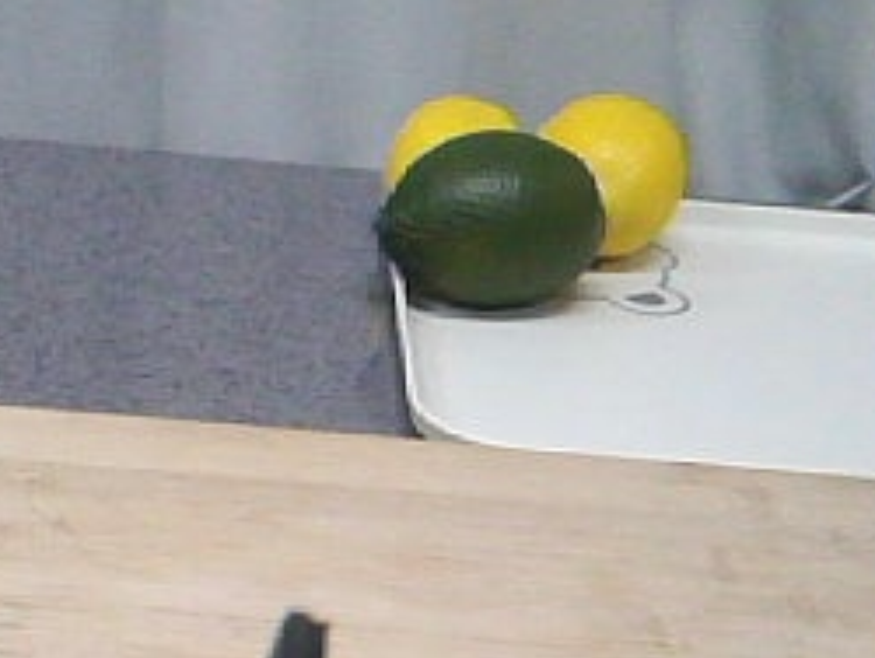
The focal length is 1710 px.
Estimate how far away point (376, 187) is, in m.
0.807
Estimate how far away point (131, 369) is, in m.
0.603
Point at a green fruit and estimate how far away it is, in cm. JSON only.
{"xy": [491, 222], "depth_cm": 63.7}
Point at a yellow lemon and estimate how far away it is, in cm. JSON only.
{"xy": [624, 134], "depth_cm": 70.6}
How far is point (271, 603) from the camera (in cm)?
44.2
